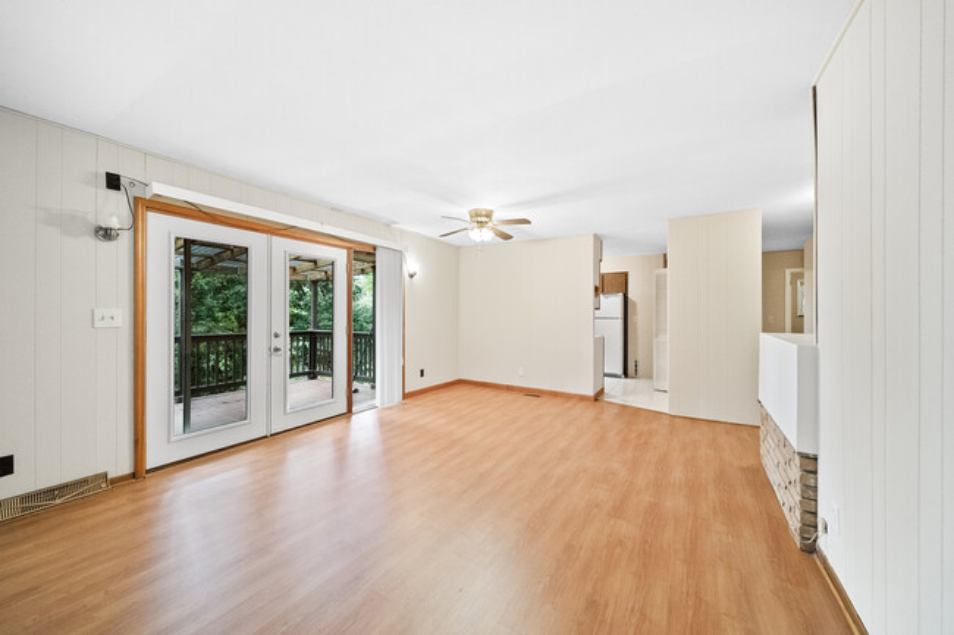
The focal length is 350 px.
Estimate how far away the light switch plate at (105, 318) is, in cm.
262.5
